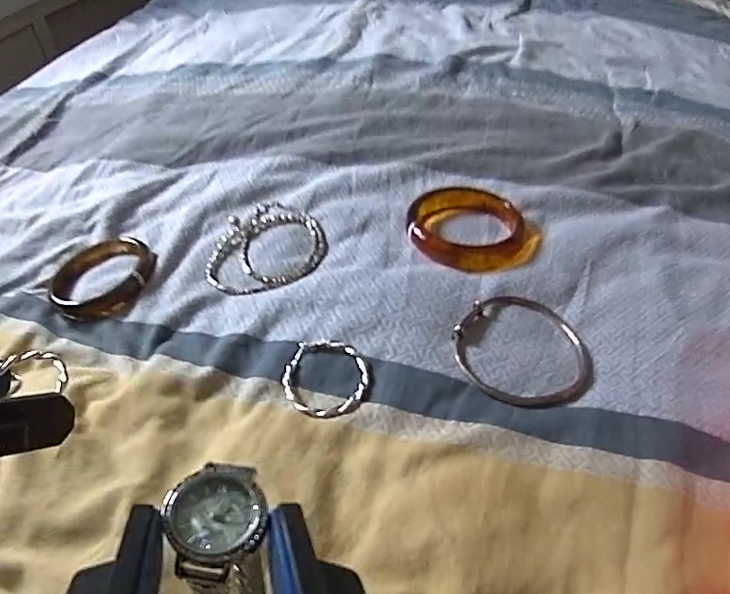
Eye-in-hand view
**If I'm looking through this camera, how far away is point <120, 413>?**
10.0 inches.

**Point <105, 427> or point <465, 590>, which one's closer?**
Point <465, 590>.

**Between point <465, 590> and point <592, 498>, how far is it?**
2.6 inches.

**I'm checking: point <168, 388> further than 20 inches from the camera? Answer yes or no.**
No.

